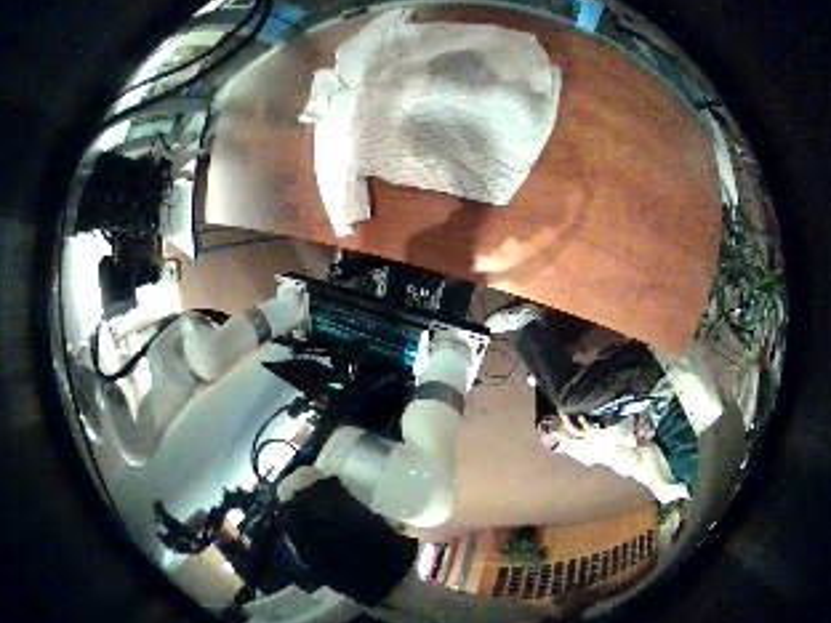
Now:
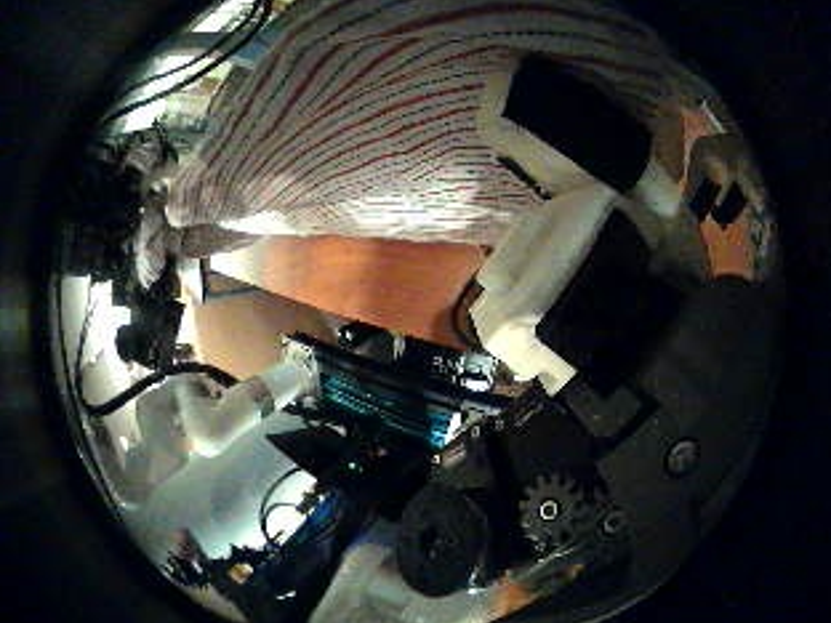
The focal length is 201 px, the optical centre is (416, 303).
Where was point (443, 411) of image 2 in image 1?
[416, 331]
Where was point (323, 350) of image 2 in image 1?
[315, 283]
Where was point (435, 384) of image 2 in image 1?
[410, 308]
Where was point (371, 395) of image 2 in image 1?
[355, 321]
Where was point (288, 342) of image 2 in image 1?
[283, 280]
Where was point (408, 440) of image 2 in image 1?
[386, 361]
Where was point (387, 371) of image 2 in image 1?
[369, 299]
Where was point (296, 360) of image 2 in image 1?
[290, 294]
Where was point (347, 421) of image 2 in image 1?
[332, 348]
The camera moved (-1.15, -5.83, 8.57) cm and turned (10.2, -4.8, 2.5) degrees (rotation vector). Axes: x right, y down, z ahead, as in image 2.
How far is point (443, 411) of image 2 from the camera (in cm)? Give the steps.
In image 1: (416, 331)
Lens distortion: too large to triangulate
Estimated depth ~ 34.0 cm
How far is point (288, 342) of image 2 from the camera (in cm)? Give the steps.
In image 1: (283, 280)
Lens distortion: too large to triangulate
Estimated depth ~ 45.9 cm
